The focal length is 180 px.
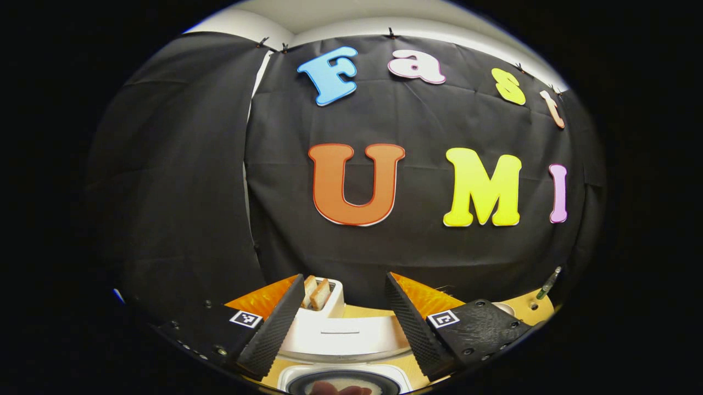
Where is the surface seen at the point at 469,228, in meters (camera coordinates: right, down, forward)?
(0.388, 0.105, 0.472)

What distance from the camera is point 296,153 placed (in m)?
0.559

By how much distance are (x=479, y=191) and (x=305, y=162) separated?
1.934 ft

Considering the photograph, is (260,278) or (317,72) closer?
(317,72)

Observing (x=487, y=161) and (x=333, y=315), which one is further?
(x=487, y=161)

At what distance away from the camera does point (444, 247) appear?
492mm

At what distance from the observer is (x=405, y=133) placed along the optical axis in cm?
49.4

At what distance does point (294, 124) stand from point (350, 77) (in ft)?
0.953

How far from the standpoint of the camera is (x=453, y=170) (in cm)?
47.2

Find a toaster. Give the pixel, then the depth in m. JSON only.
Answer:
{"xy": [336, 302], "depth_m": 0.368}

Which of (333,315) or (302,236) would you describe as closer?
(333,315)

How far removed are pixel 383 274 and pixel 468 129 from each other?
0.620 metres

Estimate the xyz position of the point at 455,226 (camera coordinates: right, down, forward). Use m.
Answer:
(0.333, 0.097, 0.484)

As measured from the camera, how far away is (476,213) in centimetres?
46.4

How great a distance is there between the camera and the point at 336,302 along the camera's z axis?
373mm

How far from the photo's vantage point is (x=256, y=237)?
583mm

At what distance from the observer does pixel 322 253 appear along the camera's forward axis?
0.559 meters

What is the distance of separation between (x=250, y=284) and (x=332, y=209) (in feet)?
1.595
